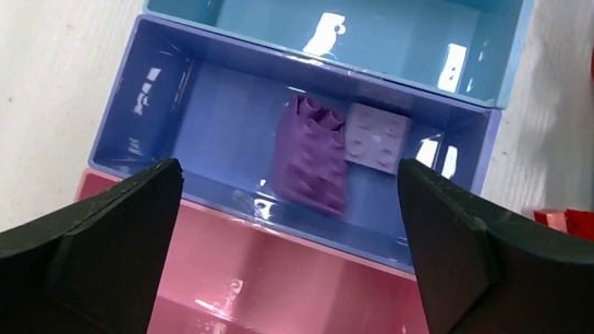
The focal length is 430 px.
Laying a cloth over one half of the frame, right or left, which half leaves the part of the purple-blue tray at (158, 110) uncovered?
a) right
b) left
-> a
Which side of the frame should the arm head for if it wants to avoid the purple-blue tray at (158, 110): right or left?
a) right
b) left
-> a
